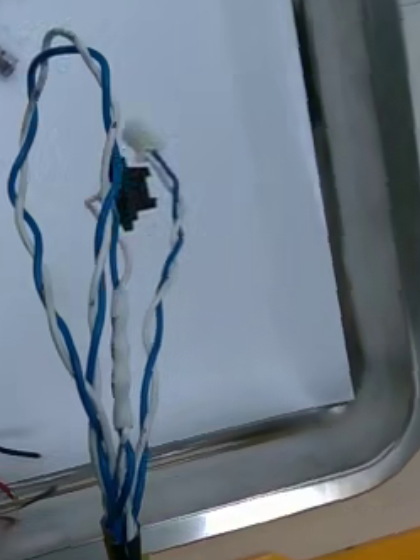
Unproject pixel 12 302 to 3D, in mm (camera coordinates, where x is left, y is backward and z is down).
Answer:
(69, -229, 8)

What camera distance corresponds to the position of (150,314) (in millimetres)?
240

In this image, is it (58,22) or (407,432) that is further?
(407,432)

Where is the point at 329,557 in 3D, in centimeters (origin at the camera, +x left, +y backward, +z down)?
(-5.0, -28.4, 11.7)

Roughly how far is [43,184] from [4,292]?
4.0 centimetres

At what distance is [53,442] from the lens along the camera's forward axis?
24.2 centimetres

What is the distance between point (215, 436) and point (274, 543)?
0.06 meters

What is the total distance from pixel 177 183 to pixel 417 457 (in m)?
0.15

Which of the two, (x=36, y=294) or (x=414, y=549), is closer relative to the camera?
(x=36, y=294)

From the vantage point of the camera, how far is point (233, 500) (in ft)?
0.77

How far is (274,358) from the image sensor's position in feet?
0.84

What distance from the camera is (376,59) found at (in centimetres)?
21.6

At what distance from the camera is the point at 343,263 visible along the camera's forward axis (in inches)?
9.96

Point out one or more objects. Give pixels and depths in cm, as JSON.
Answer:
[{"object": "metal tray", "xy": [383, 257], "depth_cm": 23.8}]

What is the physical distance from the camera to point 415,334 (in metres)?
0.24

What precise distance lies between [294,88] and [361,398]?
0.12m

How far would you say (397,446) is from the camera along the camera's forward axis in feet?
0.80

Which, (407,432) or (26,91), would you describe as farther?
(407,432)
